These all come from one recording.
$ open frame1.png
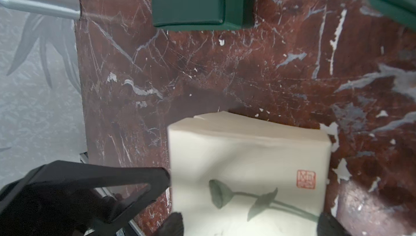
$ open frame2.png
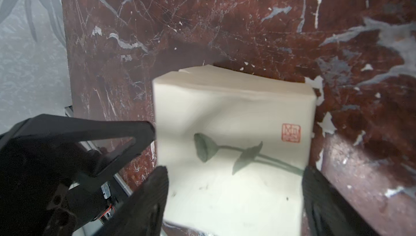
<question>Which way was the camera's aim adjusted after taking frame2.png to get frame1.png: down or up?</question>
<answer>up</answer>
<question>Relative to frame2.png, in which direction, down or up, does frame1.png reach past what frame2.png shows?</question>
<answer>up</answer>
